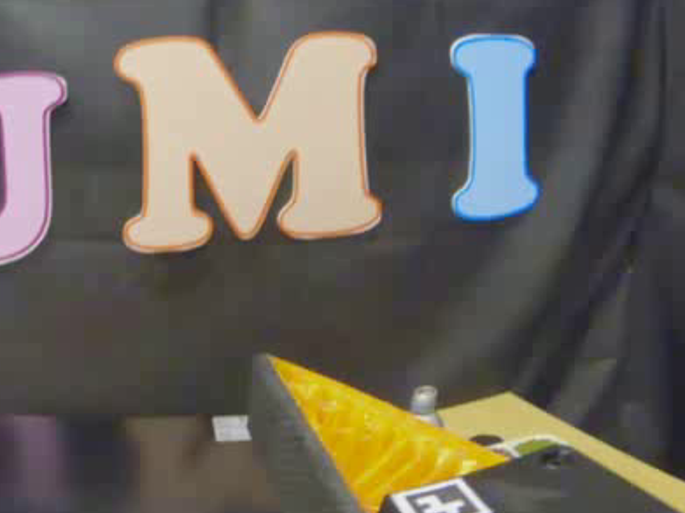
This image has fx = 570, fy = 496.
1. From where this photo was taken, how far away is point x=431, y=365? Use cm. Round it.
Estimated at 87 centimeters.
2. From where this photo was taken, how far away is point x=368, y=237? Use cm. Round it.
Estimated at 80 centimeters.
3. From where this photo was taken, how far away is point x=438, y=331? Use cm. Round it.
Estimated at 86 centimeters.
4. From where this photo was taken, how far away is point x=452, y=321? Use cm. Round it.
Estimated at 86 centimeters.
